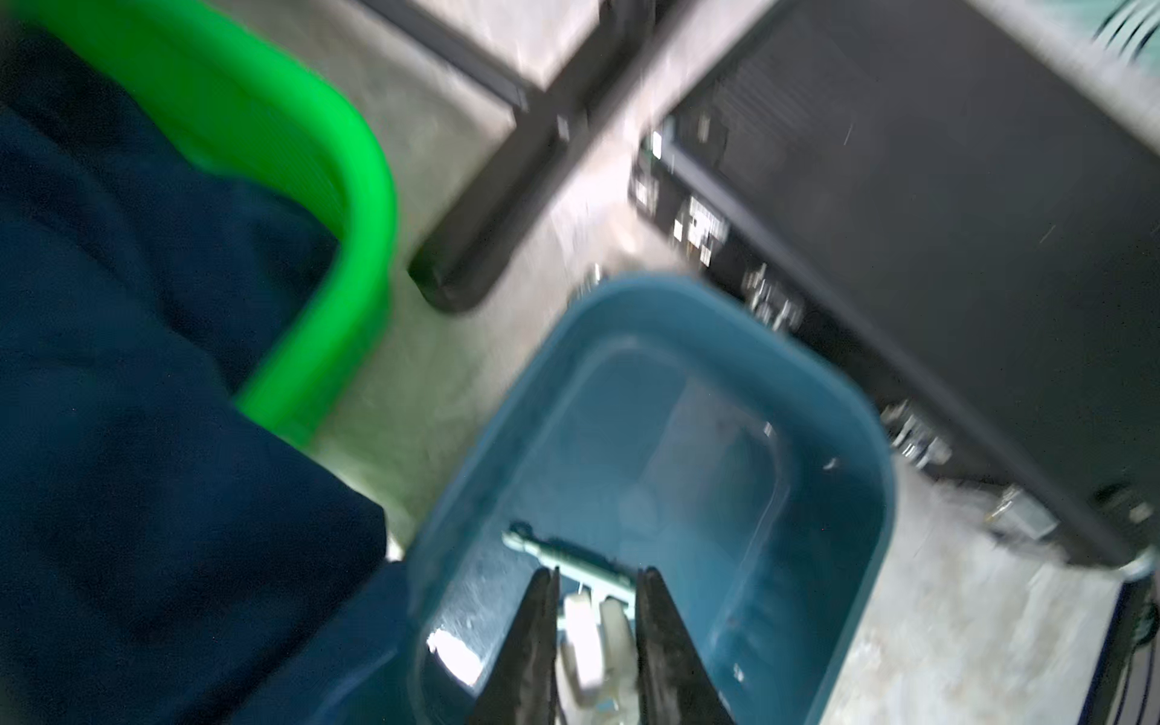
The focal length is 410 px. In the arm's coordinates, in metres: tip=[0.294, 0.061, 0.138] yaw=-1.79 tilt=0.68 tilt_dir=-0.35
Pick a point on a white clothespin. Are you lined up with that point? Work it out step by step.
White clothespin: pixel (586, 633)
Going straight down, the gripper lands at: (593, 590)
Error right in the picture ≈ -0.004 m
Error up in the picture ≈ -0.002 m
Picture right, in the arm's axes = (cos(yaw), sin(yaw)) = (cos(-1.79), sin(-1.79)) = (-0.217, -0.976)
Picture up, in the arm's axes = (-sin(yaw), cos(yaw)) = (0.976, -0.217)
Move = error right * picture right + error up * picture up = -0.004 * (-0.217, -0.976) + (-0.002) * (0.976, -0.217) = (-0.001, 0.004) m
Target = tip + move = (0.294, 0.061) + (-0.001, 0.004) = (0.293, 0.065) m
Distance to move = sqrt((-0.001)^2 + 0.004^2) = 0.004 m
Lined up (within 0.02 m)? 0.004 < 0.02, so yes
